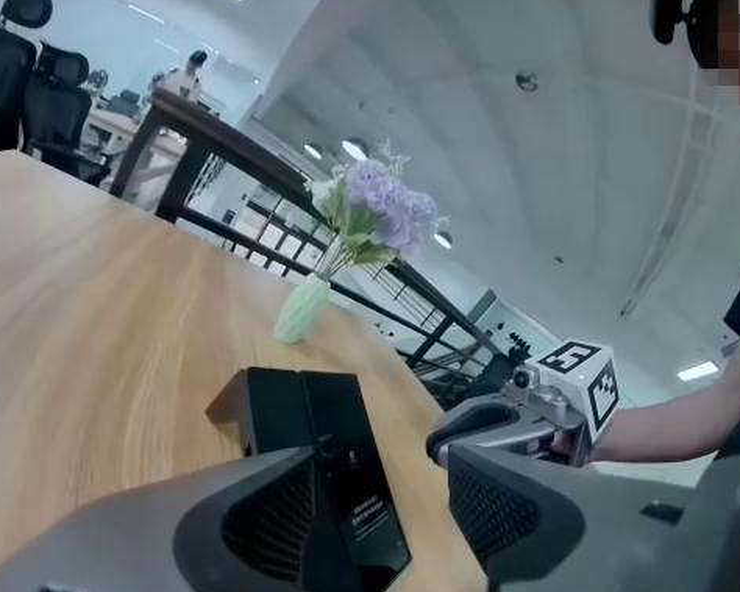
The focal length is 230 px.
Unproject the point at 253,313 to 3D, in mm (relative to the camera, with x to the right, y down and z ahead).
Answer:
(-211, 27, 409)

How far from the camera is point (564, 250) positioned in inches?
146.68

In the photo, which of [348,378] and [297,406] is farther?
[348,378]

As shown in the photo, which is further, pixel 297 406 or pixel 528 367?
pixel 528 367

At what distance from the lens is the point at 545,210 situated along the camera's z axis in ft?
11.314

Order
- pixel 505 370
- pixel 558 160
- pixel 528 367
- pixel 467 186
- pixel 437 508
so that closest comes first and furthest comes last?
pixel 528 367 → pixel 437 508 → pixel 505 370 → pixel 558 160 → pixel 467 186

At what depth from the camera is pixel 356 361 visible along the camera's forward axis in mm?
510

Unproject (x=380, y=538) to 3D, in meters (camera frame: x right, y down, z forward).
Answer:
(0.005, 0.192, 0.130)

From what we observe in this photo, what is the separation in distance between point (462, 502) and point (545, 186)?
175.63 inches

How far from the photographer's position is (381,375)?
20.84 inches

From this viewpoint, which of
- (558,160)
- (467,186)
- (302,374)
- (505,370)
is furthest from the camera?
(467,186)

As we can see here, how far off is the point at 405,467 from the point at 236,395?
0.274m

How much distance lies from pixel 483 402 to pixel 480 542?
18.6 centimetres

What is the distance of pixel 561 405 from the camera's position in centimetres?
15.3

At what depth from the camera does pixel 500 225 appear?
461.5cm

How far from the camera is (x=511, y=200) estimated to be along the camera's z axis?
3.890 m

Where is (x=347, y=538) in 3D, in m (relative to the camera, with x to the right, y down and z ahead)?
(-0.019, 0.166, 0.113)

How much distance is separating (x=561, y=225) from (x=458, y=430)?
4756 mm

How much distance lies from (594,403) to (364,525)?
21.6 cm

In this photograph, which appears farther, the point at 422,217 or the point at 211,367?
the point at 422,217

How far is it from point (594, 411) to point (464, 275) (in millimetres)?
7007

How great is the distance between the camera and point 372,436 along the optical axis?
0.197 meters

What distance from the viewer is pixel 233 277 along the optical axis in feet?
1.547
